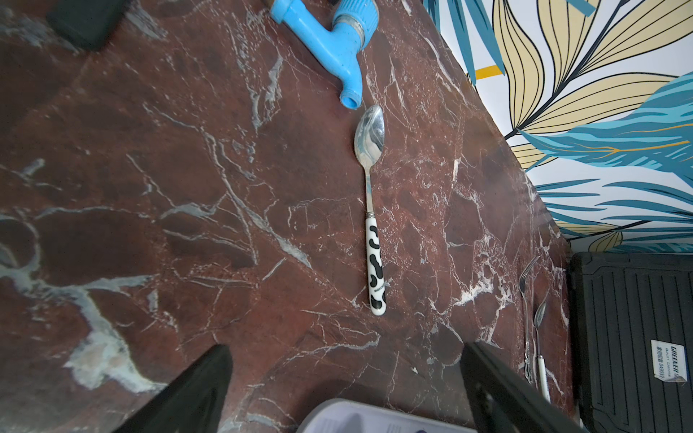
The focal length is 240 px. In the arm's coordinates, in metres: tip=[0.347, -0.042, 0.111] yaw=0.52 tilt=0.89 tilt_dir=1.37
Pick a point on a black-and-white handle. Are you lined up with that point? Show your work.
Black-and-white handle: pixel (374, 263)
Going straight down, the gripper lands at: (259, 311)
Error right in the picture ≈ 0.097 m
Error up in the picture ≈ 0.029 m
Picture right, in the arm's axes = (cos(yaw), sin(yaw)) = (cos(0.52), sin(0.52)) = (0.868, 0.497)
Picture up, in the arm's axes = (-sin(yaw), cos(yaw)) = (-0.497, 0.868)
Move = error right × picture right + error up × picture up = 0.097 × (0.868, 0.497) + 0.029 × (-0.497, 0.868) = (0.070, 0.073) m
Goal = tip + move = (0.347, -0.042) + (0.070, 0.073) = (0.417, 0.031) m
Distance to move = √(0.070² + 0.073²) = 0.101 m
Lined up (within 0.02 m)? 0.101 ≥ 0.02, so no
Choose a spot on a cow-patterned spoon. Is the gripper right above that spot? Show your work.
Cow-patterned spoon: pixel (369, 139)
Going straight down, the gripper lands at: (259, 311)
Error right in the picture ≈ 0.087 m
Error up in the picture ≈ 0.137 m
Picture right, in the arm's axes = (cos(yaw), sin(yaw)) = (cos(0.52), sin(0.52)) = (0.868, 0.497)
Picture up, in the arm's axes = (-sin(yaw), cos(yaw)) = (-0.497, 0.868)
Move = error right × picture right + error up × picture up = 0.087 × (0.868, 0.497) + 0.137 × (-0.497, 0.868) = (0.007, 0.162) m
Goal = tip + move = (0.347, -0.042) + (0.007, 0.162) = (0.354, 0.120) m
Distance to move = √(0.007² + 0.162²) = 0.162 m
Lined up (within 0.02 m)? 0.162 ≥ 0.02, so no
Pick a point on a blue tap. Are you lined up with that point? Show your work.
Blue tap: pixel (335, 46)
Going straight down, the gripper lands at: (259, 311)
Error right in the picture ≈ 0.044 m
Error up in the picture ≈ 0.200 m
Picture right, in the arm's axes = (cos(yaw), sin(yaw)) = (cos(0.52), sin(0.52)) = (0.868, 0.497)
Picture up, in the arm's axes = (-sin(yaw), cos(yaw)) = (-0.497, 0.868)
Move = error right × picture right + error up × picture up = 0.044 × (0.868, 0.497) + 0.200 × (-0.497, 0.868) = (-0.061, 0.195) m
Goal = tip + move = (0.347, -0.042) + (-0.061, 0.195) = (0.286, 0.153) m
Distance to move = √((-0.061)² + 0.195²) = 0.204 m
Lined up (within 0.02 m)? 0.204 ≥ 0.02, so no
